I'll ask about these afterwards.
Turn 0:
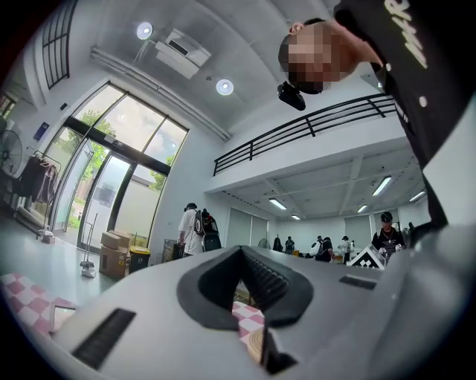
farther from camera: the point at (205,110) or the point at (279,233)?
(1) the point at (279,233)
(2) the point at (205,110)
(1)
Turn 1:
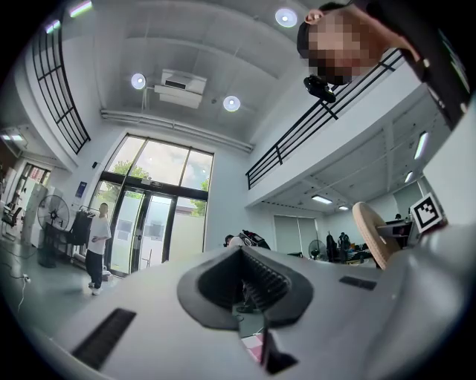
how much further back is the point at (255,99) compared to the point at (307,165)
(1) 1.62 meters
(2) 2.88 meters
(1)
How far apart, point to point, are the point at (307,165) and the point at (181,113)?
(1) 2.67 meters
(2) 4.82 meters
(2)
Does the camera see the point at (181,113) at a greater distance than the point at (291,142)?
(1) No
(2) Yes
(2)
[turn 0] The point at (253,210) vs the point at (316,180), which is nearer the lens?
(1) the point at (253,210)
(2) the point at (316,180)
(2)
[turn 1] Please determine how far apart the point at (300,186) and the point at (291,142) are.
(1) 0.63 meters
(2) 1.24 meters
(2)
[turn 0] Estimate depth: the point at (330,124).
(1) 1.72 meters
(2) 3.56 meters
(1)
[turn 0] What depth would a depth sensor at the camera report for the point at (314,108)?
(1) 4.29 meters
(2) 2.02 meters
(2)
